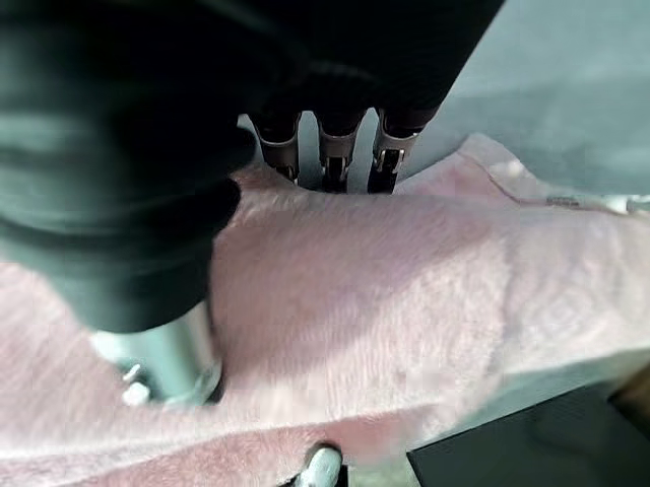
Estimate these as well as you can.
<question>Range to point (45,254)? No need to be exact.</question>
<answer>6cm</answer>
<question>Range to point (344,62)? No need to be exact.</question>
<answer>8cm</answer>
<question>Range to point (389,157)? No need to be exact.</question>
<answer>11cm</answer>
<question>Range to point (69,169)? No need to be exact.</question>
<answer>5cm</answer>
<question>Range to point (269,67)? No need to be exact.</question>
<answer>6cm</answer>
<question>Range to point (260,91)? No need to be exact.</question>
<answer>6cm</answer>
